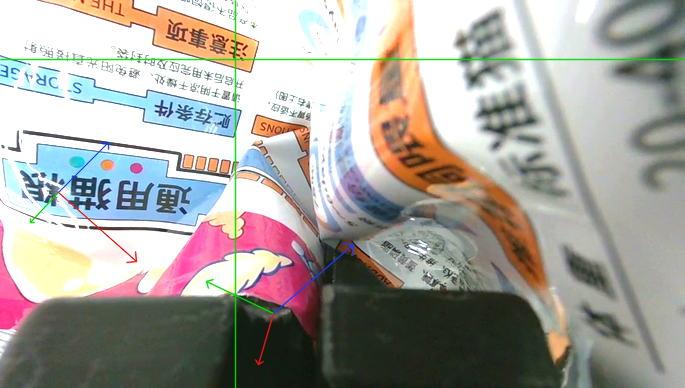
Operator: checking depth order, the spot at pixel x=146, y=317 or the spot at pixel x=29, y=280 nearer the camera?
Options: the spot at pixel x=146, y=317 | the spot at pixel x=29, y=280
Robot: the spot at pixel x=146, y=317
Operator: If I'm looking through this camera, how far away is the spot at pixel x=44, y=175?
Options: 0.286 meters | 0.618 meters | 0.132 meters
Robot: 0.132 meters
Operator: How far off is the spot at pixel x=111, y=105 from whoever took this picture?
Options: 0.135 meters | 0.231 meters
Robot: 0.135 meters
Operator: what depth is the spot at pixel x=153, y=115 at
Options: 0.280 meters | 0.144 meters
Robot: 0.144 meters
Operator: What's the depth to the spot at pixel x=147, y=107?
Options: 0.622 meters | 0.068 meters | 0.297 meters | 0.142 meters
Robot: 0.142 meters
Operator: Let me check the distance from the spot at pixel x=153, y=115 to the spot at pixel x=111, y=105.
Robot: 0.015 meters
